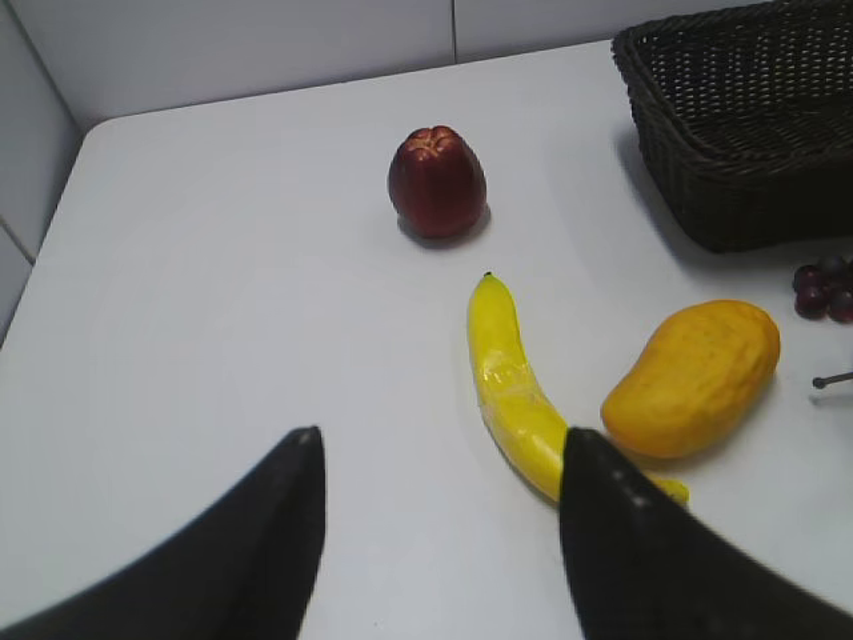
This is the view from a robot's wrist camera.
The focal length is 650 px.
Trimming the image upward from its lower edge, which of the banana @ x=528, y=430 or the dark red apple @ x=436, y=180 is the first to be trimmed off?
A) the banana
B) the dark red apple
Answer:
A
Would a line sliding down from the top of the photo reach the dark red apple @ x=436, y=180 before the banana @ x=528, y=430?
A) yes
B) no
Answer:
A
